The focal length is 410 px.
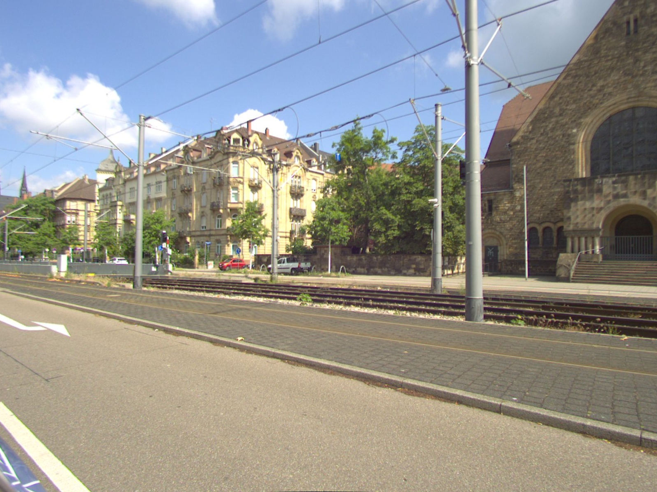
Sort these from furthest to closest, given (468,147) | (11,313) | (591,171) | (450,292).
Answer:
(591,171) > (450,292) > (11,313) > (468,147)

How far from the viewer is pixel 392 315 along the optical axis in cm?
1064

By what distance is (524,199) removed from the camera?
28297mm

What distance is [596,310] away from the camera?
1086cm

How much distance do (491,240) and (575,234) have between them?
7.98 m

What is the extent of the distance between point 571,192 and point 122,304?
28.5 metres

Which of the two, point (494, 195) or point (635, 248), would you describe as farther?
point (494, 195)

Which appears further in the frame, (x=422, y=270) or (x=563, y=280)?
(x=422, y=270)

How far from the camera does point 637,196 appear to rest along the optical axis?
25957 mm

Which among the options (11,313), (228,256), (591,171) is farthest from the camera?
(228,256)

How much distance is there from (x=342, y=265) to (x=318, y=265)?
2.84m

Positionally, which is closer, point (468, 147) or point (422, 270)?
point (468, 147)

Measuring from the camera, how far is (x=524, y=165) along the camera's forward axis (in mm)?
28475

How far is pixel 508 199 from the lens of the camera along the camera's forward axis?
34.4 m

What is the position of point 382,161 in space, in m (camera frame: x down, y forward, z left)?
(-7.80, 39.02, -5.15)

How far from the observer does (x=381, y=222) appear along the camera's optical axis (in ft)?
109

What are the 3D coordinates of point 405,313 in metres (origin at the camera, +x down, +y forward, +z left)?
(1.72, 10.78, -2.02)

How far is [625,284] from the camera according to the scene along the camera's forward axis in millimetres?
24153

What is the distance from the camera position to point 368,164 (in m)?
33.8

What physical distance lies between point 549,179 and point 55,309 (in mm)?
33400

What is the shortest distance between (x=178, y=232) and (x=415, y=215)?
1847 inches

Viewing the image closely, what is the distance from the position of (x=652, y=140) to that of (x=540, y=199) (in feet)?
25.9

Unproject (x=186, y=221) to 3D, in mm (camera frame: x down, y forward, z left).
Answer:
(-3865, 65904, 23045)
